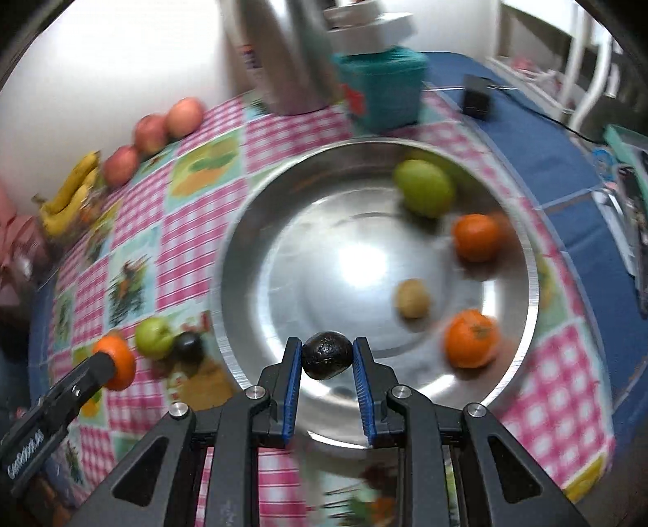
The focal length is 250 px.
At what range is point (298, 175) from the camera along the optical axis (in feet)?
0.670

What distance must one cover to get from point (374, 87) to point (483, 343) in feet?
0.736

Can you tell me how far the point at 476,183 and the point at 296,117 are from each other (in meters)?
0.232

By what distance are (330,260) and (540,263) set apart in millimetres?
180

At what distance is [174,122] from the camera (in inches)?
12.22

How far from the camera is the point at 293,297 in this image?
18.6 cm

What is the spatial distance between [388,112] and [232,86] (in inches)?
12.18

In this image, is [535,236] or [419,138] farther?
[419,138]

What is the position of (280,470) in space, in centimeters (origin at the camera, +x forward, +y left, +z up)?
(13.1, 3.1, -14.3)

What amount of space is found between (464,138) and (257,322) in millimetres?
277

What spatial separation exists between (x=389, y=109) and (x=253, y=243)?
0.185 metres

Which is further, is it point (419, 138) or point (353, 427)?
point (419, 138)

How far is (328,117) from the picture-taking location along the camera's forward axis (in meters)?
0.272

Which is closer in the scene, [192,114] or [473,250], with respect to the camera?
[473,250]

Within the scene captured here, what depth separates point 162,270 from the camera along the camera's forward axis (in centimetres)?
22.8

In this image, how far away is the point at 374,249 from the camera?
18.9 centimetres

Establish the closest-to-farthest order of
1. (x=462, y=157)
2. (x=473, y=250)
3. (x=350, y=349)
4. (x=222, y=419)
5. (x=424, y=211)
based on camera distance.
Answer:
(x=222, y=419)
(x=350, y=349)
(x=473, y=250)
(x=424, y=211)
(x=462, y=157)

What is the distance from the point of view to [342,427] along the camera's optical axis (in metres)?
0.126

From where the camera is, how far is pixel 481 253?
0.489 ft

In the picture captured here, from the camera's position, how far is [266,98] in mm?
280

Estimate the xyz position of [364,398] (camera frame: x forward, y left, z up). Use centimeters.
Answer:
(7.4, -1.3, -4.5)

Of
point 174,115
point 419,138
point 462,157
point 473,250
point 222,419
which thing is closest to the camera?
point 222,419

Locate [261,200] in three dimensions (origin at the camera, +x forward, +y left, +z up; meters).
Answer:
(0.197, 0.050, 0.052)
